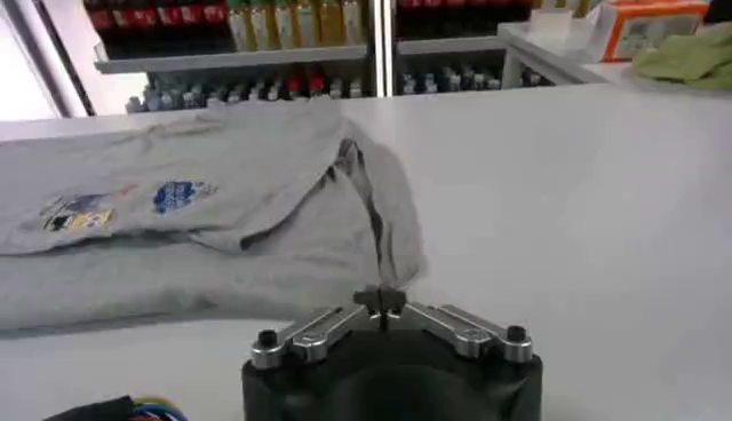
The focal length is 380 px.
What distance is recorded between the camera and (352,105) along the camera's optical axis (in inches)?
21.66

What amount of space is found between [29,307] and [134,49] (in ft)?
4.169

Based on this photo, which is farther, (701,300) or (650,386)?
(701,300)

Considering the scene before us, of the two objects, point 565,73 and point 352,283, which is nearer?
point 352,283

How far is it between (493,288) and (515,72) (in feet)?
3.317

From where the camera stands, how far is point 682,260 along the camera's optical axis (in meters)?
0.262

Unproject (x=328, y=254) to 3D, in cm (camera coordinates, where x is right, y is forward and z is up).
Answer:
(-3.1, 28.0, -2.7)

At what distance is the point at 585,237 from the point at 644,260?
0.040 m

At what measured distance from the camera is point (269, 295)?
248mm

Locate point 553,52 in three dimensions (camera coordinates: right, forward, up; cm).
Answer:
(37.6, 77.2, 34.0)

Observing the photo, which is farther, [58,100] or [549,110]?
[58,100]

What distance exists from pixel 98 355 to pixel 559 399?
0.849ft

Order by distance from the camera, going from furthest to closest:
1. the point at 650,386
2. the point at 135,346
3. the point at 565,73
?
1. the point at 565,73
2. the point at 135,346
3. the point at 650,386

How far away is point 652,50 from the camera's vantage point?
58.5 cm

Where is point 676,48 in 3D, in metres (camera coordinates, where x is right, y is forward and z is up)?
(0.458, 0.560, 0.252)

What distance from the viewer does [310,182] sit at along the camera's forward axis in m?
0.350

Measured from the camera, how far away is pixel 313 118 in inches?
19.90

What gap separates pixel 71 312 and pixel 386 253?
21.3 cm

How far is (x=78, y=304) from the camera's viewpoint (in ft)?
0.815

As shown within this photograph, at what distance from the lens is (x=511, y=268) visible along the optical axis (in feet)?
0.869

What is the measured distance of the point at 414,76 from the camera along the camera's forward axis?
1.415 m

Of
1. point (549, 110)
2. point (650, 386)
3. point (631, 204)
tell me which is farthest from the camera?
point (549, 110)

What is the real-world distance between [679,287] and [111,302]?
0.372m
